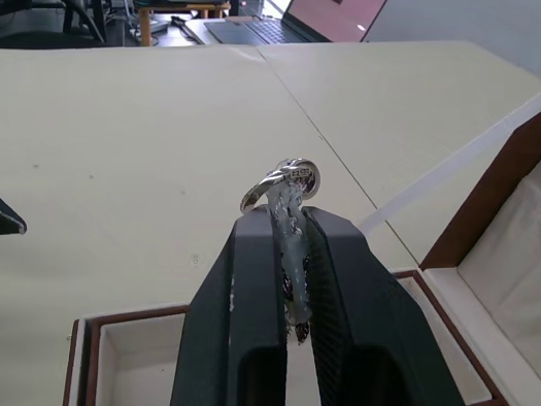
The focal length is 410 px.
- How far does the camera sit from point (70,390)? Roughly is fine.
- 6 in from the camera.
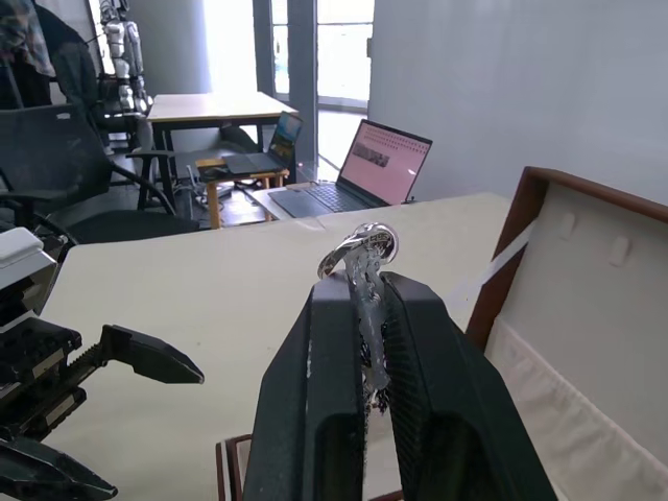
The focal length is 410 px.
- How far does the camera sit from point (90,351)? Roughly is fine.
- 10 in from the camera.
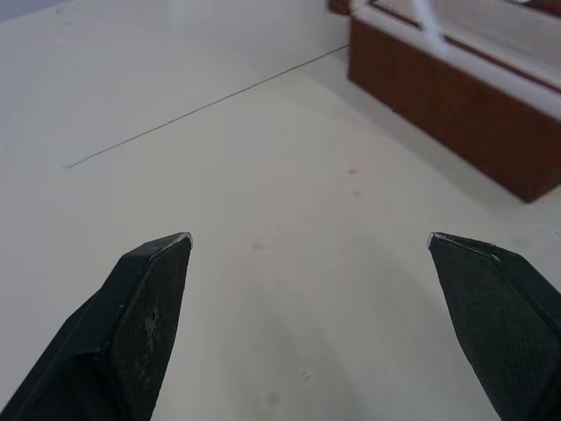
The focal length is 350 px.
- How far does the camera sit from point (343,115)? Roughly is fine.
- 11 in from the camera.
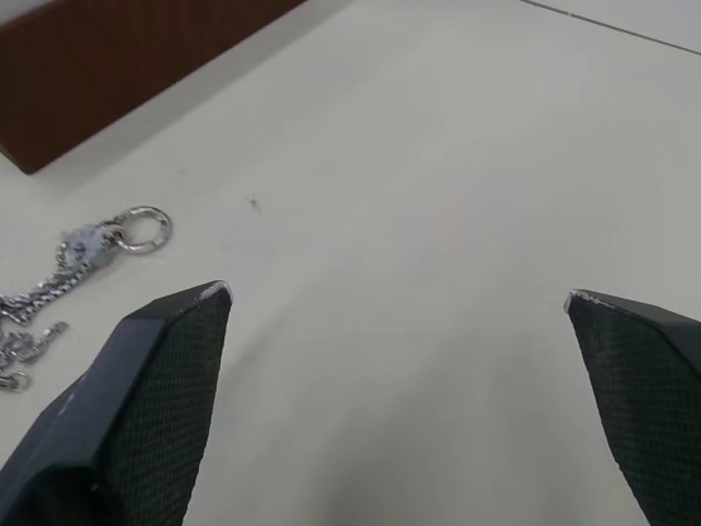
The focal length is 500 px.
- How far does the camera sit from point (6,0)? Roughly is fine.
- 7 in from the camera.
